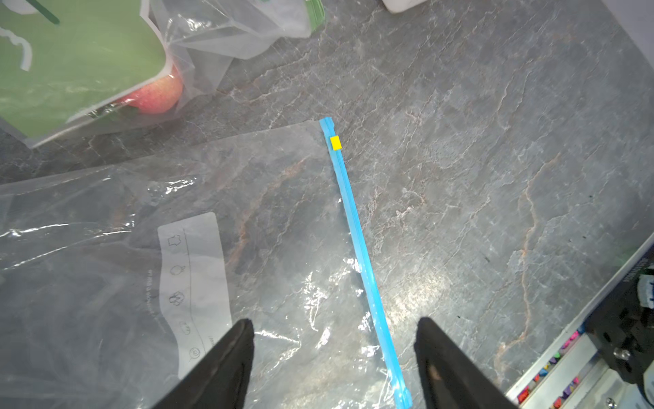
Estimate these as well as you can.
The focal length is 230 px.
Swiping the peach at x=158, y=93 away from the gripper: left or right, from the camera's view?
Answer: left
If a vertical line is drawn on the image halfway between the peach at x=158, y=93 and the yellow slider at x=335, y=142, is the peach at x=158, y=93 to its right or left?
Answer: left
